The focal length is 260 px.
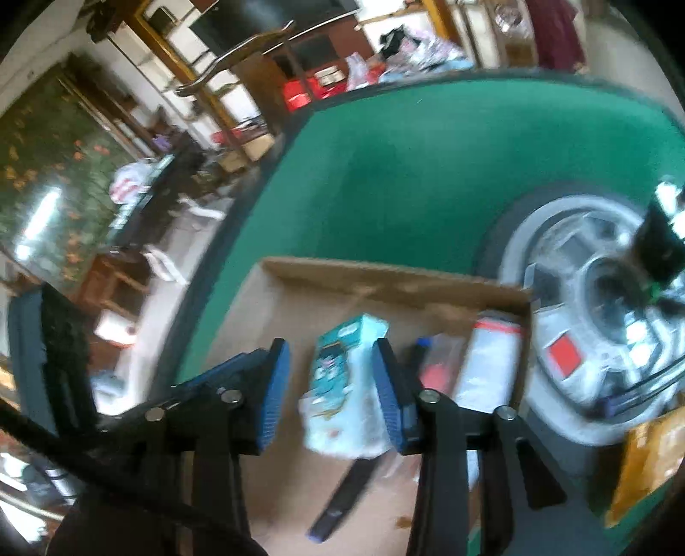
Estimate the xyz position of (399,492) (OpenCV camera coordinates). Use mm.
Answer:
(39, 118, 109)

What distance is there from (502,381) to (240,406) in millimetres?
111

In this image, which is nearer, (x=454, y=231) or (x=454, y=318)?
(x=454, y=318)

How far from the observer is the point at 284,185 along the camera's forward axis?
0.33 m

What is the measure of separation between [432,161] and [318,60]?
1946 mm

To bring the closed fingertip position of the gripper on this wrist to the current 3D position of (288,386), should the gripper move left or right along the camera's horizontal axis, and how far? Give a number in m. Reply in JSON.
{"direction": "left", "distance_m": 0.030}

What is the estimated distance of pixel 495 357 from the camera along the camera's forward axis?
4.10 inches

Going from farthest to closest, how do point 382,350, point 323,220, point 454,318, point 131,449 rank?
point 323,220 → point 454,318 → point 382,350 → point 131,449

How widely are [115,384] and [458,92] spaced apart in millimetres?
2609

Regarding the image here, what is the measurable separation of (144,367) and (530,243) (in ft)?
7.20

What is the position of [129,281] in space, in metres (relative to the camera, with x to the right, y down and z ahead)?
(-1.773, -0.009, 1.864)

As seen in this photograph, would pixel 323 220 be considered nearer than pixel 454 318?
No

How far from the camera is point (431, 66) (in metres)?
0.99

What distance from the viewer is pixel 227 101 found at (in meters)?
1.93

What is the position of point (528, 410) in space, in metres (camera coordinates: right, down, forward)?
(0.110, 0.071, 0.102)

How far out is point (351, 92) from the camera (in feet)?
1.40

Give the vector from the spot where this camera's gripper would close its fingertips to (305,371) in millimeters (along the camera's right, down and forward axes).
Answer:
(-17, 26, 48)

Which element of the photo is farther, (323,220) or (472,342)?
(323,220)

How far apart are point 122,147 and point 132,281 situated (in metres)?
1.47

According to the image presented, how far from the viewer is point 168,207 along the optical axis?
120.6 cm

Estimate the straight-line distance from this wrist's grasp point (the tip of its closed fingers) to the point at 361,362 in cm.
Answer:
1.7

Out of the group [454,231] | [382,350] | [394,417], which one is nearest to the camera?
[394,417]

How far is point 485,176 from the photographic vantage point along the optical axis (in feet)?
0.63

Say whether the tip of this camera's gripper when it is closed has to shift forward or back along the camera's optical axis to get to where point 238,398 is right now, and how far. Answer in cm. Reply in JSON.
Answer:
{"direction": "back", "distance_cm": 5.3}

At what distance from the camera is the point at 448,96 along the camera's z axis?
282 millimetres

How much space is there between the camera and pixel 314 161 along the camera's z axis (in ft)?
1.09

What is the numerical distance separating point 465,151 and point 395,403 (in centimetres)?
24.9
